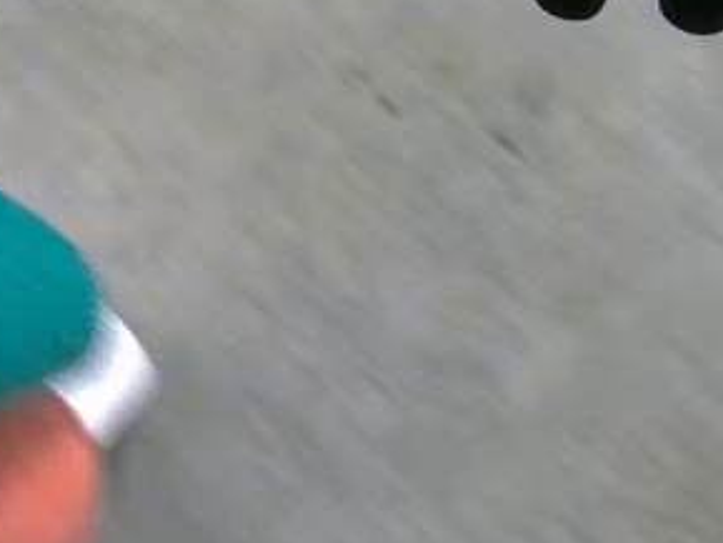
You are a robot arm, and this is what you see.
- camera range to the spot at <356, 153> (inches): 23.6
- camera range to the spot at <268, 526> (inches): 25.2
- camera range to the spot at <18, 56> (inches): 23.5
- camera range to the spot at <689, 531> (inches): 24.8
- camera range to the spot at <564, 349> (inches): 24.2
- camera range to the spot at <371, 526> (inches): 25.1
